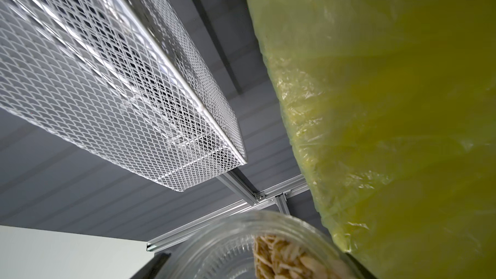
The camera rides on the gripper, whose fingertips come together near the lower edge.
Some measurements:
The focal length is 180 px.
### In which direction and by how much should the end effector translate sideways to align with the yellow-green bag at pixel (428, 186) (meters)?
0.123 m right

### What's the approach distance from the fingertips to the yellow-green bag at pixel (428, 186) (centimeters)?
4.8 cm

